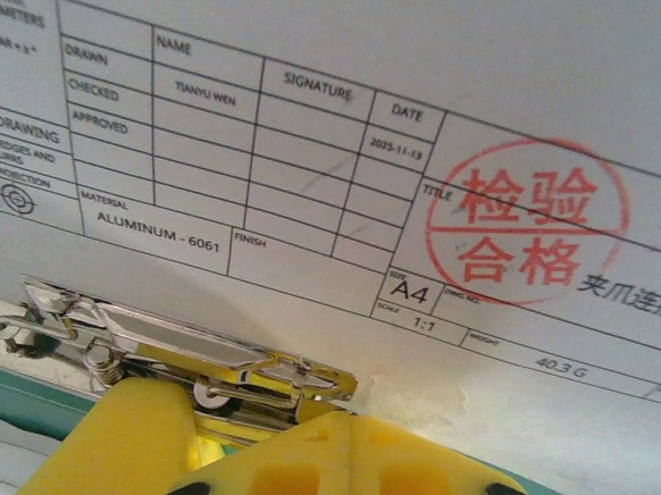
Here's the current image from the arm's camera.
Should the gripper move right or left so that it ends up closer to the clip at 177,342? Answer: Left
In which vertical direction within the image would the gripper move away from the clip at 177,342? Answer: Down
